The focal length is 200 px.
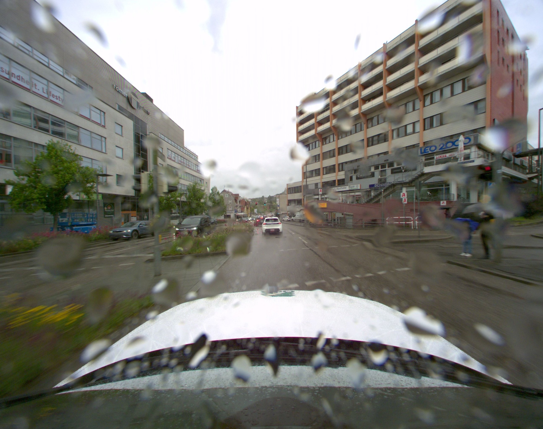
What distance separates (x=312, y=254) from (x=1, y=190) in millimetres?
30949

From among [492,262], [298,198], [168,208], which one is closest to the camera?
[492,262]

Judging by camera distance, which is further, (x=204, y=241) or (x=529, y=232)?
(x=529, y=232)

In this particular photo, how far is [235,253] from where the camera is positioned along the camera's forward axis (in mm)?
8600

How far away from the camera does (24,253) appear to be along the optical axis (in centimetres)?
1170

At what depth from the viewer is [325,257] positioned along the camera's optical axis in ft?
24.3

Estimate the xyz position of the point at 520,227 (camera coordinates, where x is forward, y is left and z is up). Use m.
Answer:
(15.20, -18.31, -1.05)

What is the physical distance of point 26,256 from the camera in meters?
12.0

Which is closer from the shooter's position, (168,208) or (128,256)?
(128,256)

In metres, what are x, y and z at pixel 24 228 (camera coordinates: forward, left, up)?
(20.75, 25.65, -1.56)

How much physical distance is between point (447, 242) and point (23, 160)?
115 ft

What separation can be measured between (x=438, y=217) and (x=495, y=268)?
18147 mm

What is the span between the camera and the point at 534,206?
795 inches

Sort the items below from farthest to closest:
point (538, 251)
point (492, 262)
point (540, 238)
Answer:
point (540, 238) > point (538, 251) > point (492, 262)

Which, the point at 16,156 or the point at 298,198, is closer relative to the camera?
the point at 16,156

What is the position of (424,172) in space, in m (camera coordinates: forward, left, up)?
(21.88, -16.06, 4.38)

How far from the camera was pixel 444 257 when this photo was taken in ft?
23.5

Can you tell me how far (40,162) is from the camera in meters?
17.2

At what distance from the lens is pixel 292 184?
6212cm

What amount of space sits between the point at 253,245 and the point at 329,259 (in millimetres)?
5046

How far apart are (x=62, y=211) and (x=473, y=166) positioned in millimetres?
39141

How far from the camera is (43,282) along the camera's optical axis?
5.40 meters

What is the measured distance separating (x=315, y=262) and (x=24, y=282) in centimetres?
812
